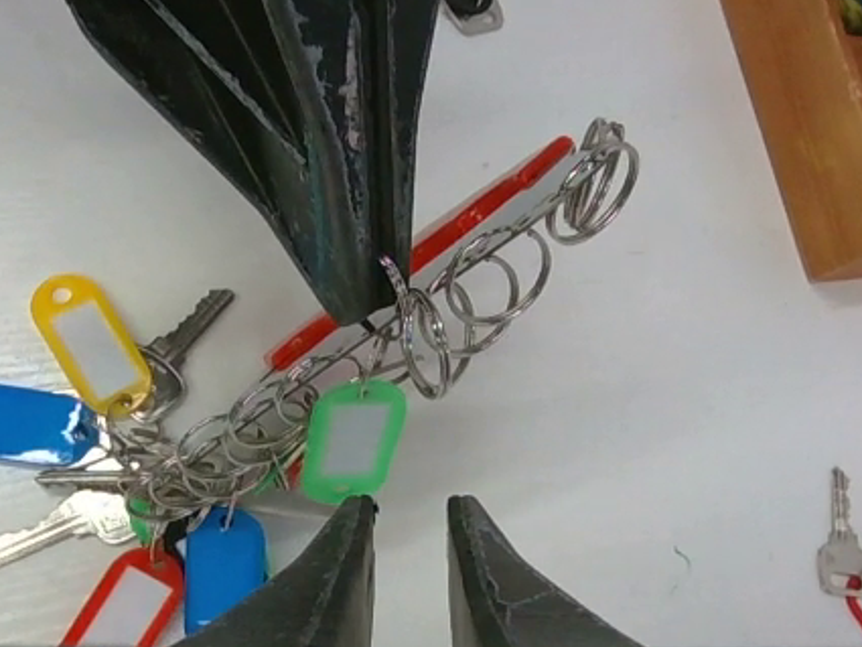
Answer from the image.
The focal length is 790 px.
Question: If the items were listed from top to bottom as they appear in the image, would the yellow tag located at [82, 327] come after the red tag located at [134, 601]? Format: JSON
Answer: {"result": "no"}

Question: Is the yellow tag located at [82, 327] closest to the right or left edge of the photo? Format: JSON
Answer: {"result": "left"}

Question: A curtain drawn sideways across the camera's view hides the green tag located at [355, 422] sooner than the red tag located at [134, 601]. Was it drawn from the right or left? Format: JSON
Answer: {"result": "right"}

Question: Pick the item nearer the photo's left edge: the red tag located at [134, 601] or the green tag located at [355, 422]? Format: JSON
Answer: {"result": "the red tag"}

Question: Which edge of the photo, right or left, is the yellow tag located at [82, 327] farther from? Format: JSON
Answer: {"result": "right"}

